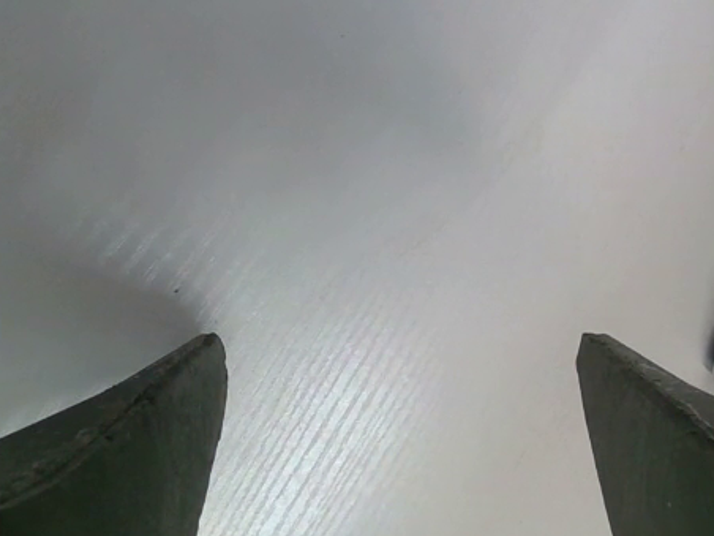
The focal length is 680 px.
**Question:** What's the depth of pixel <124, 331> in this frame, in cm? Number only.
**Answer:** 14.4

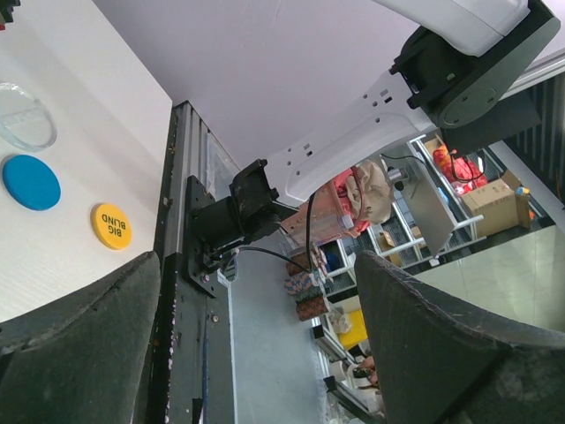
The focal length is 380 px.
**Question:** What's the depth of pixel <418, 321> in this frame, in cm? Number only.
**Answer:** 9.2

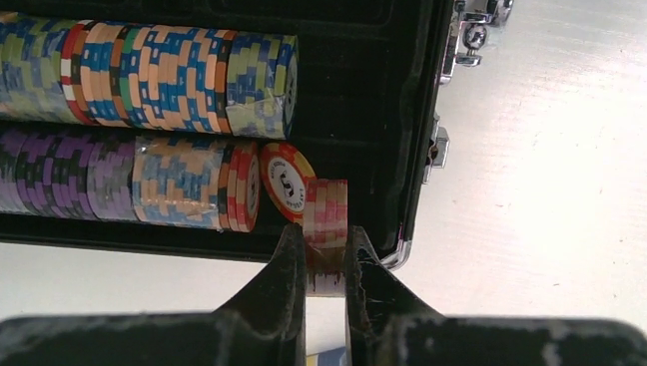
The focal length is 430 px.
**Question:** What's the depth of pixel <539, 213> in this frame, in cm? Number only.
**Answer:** 22.0

